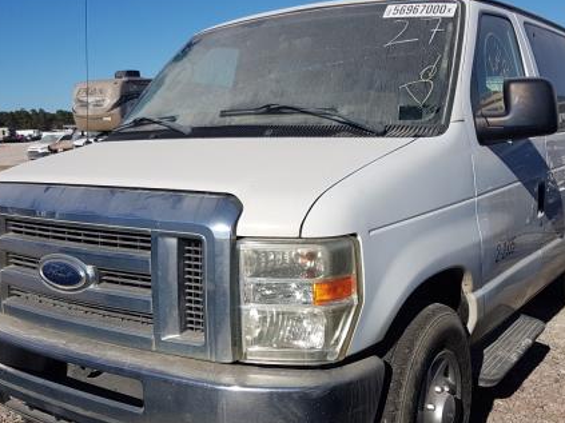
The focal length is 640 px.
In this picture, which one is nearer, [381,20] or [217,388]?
[217,388]

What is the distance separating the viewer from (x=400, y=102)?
2.88m

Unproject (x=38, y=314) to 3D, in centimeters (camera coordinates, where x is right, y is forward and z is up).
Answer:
(-97, 252, -41)

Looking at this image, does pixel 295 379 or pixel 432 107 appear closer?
pixel 295 379

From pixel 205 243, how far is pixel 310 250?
13.4 inches

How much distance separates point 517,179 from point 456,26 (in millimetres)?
832

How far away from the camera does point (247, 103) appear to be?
10.4ft

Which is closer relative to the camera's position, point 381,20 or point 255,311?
point 255,311

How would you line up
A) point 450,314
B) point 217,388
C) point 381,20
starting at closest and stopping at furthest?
point 217,388
point 450,314
point 381,20

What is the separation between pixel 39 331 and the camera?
251 centimetres

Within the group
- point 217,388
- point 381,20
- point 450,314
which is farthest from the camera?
point 381,20

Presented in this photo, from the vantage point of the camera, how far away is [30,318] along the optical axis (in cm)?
256

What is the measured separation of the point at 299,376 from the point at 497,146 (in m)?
1.66

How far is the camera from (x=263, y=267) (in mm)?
2019

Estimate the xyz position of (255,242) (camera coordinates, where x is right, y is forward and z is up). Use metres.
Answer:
(-0.08, 2.02, -0.10)

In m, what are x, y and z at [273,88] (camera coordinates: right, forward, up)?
(-0.05, 3.19, 0.61)

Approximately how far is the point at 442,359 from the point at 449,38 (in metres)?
1.49

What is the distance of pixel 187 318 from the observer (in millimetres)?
2140

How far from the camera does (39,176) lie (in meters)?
2.71

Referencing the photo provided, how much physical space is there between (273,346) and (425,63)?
1.62 m

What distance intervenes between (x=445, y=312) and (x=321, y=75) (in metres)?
1.28

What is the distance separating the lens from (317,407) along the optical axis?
6.58 ft

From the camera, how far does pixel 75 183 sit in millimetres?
2495
